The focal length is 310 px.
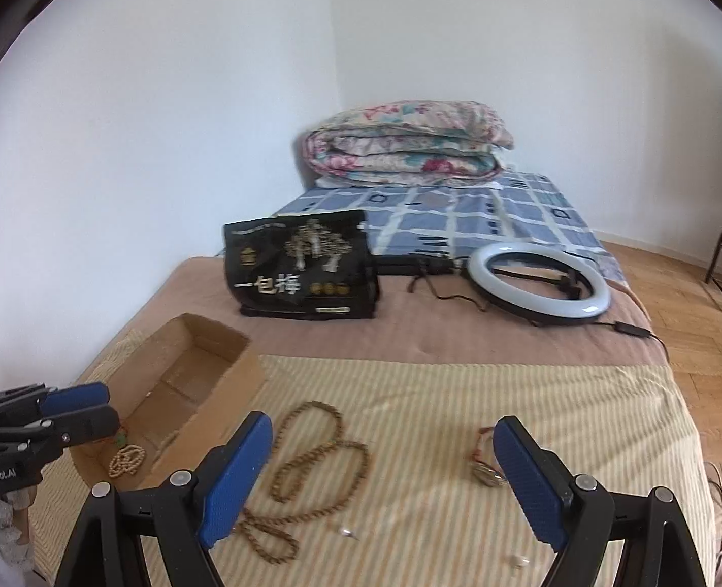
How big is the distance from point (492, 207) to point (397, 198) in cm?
30.2

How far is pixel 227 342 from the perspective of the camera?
37.8 centimetres

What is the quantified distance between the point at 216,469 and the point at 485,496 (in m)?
0.240

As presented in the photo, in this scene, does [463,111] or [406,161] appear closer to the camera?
[463,111]

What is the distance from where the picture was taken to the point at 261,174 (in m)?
0.953

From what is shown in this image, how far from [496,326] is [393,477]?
251 millimetres

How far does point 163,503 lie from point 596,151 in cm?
177.4

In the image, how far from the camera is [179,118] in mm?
594

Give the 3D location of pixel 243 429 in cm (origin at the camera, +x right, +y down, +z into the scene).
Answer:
(-4.1, 4.6, 9.5)

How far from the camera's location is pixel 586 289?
426 mm

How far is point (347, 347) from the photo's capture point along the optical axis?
0.402 m

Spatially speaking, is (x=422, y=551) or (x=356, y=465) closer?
(x=422, y=551)

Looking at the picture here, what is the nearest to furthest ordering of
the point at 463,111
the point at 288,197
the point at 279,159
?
the point at 463,111, the point at 279,159, the point at 288,197

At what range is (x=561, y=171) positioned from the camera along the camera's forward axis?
1240 mm

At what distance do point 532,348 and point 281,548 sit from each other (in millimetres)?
364

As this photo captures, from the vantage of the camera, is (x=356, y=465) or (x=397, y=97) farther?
(x=397, y=97)

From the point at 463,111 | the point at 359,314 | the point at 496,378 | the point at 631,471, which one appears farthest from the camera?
the point at 463,111

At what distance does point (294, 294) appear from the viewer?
45.5 centimetres

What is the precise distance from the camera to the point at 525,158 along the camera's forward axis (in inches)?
50.44

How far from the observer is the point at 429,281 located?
0.513 metres

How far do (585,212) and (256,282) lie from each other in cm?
162.1

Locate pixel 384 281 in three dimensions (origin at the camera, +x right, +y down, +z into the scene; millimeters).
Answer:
(40, -20, 526)

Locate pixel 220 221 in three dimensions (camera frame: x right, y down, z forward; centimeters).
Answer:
(-39.9, -21.2, 81.2)
